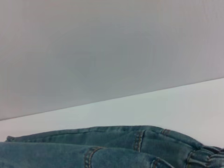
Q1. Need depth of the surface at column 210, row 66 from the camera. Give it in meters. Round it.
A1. 0.32m

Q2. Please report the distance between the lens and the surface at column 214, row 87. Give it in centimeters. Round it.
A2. 33cm

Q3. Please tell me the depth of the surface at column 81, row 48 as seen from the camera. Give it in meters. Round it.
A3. 0.35m

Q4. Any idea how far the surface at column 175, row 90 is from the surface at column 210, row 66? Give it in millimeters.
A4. 71mm

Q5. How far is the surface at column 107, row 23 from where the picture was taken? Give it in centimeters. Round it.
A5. 30cm

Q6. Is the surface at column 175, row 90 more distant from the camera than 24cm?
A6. yes

